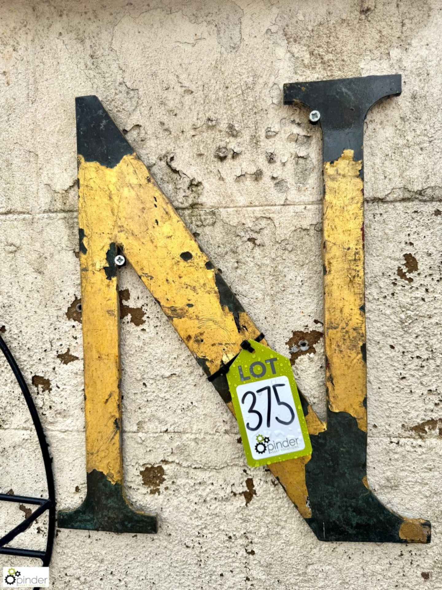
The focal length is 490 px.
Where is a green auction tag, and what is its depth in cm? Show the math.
Position in the image: (267, 407)
Edges: (250, 340), (281, 460)
Apparent size = √((281 - 250)² + (460 - 340)²) = 124 px
True size ≈ 13.0 cm
Depth = focal length × true size / apparent size = 490 × 13.0 / 124 = 51.4 cm
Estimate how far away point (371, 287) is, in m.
0.54
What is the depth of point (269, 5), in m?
0.55
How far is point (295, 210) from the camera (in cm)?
54.6
